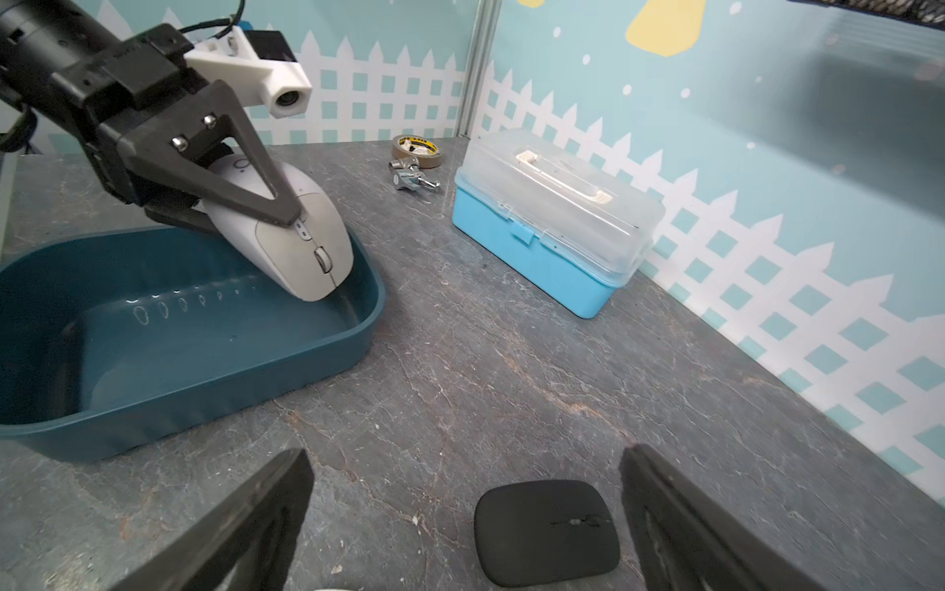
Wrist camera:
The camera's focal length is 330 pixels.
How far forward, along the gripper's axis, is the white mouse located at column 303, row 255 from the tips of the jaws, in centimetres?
The white mouse located at column 303, row 255: 14.8 cm.
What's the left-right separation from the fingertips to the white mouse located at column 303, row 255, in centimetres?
It comes to 11.3 cm to the left.
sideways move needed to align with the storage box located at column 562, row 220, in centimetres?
Should be 11.3 cm to the right.
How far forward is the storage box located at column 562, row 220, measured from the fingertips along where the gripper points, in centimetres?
Around 32.6 cm forward.
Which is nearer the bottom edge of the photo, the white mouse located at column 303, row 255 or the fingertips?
The fingertips are closer to the bottom edge than the white mouse located at column 303, row 255.
